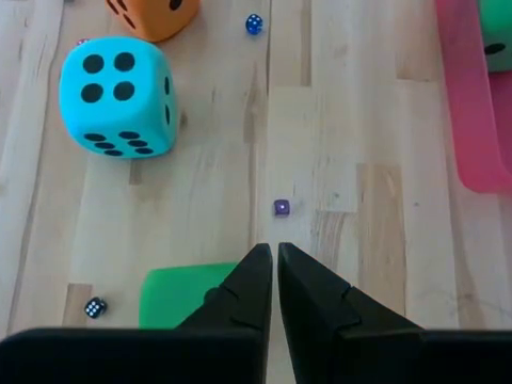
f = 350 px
To move the teal die @ (116, 92) farther from the frame's centre, would a right or left pan of the camera help?
A: left B: right
-> B
To set a sponge in the same half of the image as the teal die @ (116, 92), should the robot put it in the right or left half?
A: left B: right
-> A
